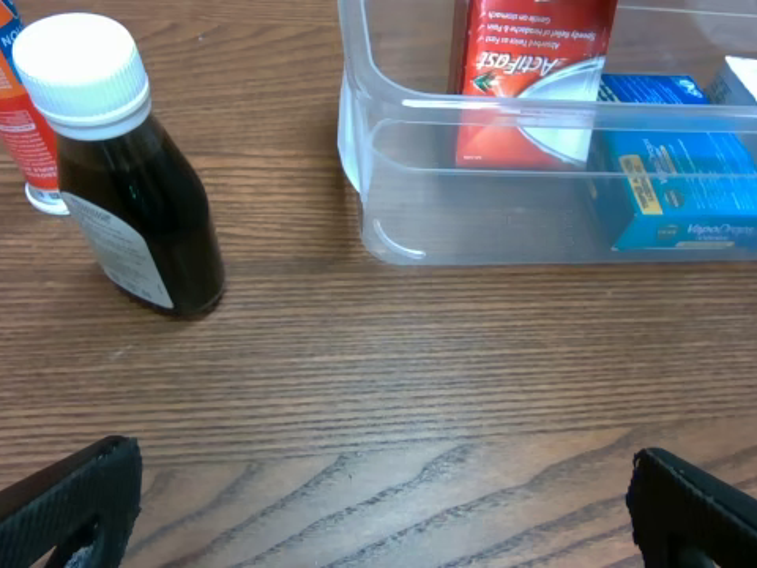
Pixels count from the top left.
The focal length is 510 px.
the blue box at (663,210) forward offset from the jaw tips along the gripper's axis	5.7 inches.
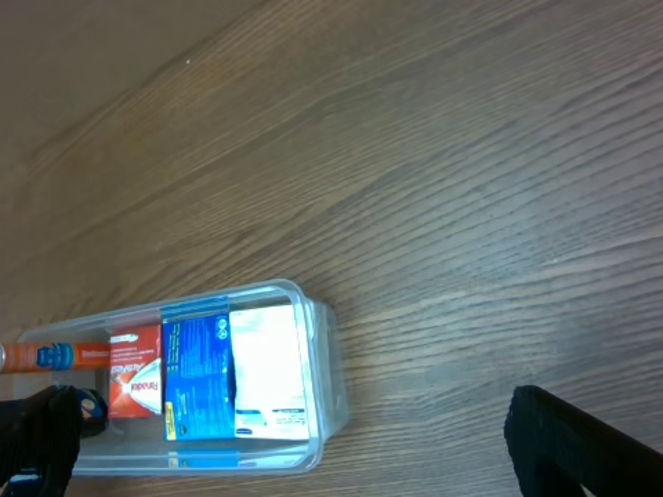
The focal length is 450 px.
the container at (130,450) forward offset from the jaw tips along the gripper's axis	9.5 inches.
